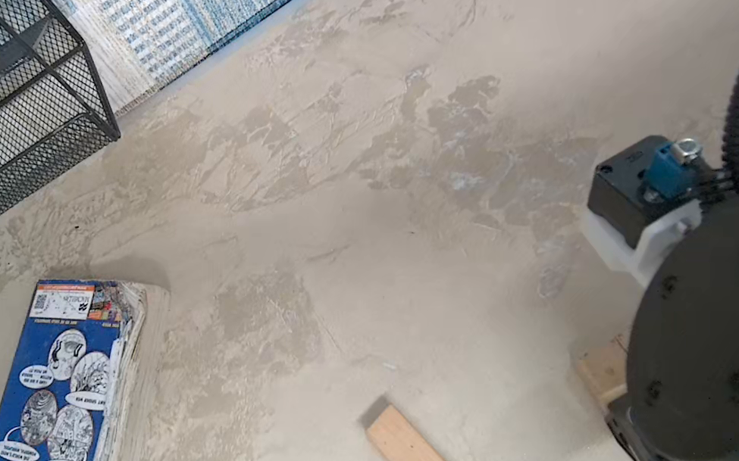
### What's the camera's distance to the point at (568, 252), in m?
0.38 meters

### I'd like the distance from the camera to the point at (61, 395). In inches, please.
14 inches

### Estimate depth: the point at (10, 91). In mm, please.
416 millimeters

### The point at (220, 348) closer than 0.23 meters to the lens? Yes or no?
no

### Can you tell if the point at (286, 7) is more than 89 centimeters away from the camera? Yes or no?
no

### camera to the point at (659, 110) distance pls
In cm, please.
40 centimeters

